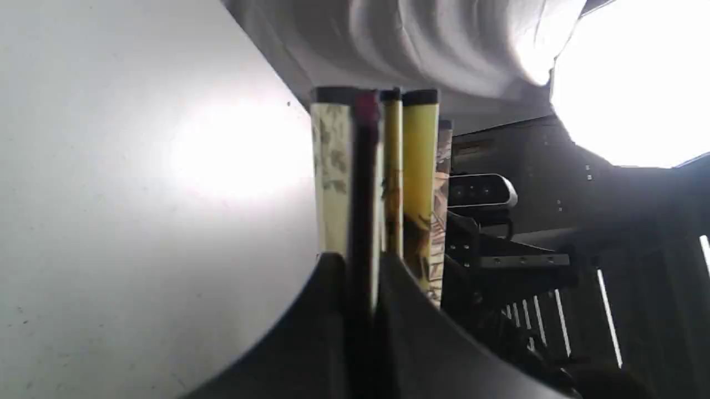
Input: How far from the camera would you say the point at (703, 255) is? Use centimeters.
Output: Roughly 419.7 centimeters.
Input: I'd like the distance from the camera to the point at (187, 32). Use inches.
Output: Roughly 15.2 inches.
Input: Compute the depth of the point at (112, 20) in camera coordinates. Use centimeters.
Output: Roughly 29.6 centimeters.
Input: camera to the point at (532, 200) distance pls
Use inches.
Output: Roughly 223.4 inches.
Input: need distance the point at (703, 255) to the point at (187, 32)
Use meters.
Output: Roughly 4.966 meters.
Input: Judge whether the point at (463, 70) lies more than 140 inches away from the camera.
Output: No.
